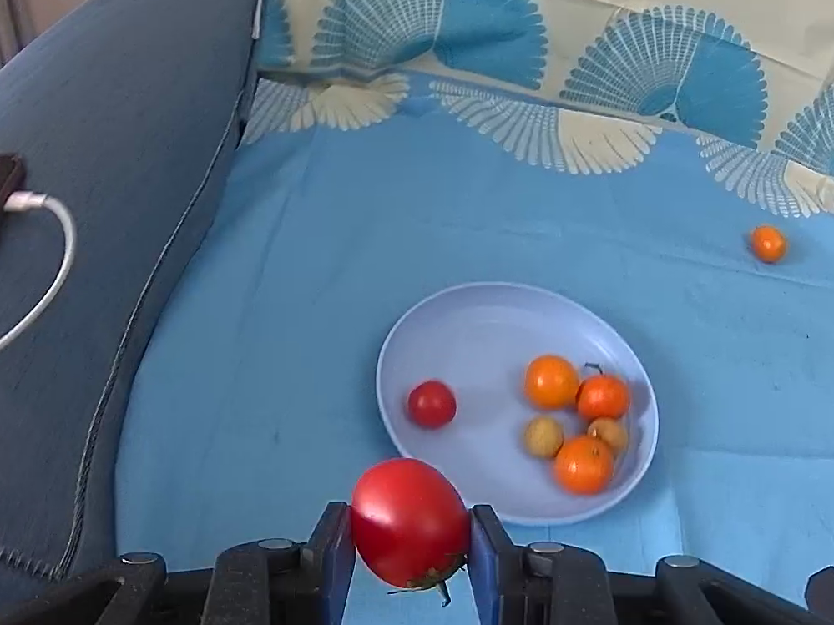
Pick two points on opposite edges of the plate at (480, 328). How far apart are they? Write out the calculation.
Real span ≈ 19.7 cm
Opposite edges: (403, 313), (636, 486)
Apparent span = √((636 - 403)² + (486 - 313)²) = 290 px
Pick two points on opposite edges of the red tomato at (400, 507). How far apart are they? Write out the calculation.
Real span ≈ 3.0 cm
Opposite edges: (379, 464), (437, 580)
Apparent span = √((437 - 379)² + (580 - 464)²) = 130 px
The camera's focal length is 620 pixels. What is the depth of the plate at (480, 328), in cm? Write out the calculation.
Distance from the camera = focal length · real span / apparent span = 620 · 19.7 / 290 = 42.1 cm
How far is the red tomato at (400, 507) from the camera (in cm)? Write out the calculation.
Distance from the camera = focal length · real span / apparent span = 620 · 3.0 / 130 = 14.3 cm
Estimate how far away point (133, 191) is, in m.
0.375
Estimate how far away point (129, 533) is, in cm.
30.9
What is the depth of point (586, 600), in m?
0.083
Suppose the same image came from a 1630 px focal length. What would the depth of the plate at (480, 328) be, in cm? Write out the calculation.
Distance from the camera = focal length · real span / apparent span = 1630 · 19.7 / 290 = 110.7 cm
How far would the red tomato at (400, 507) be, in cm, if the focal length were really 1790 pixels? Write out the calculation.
Distance from the camera = focal length · real span / apparent span = 1790 · 3.0 / 130 = 41.3 cm
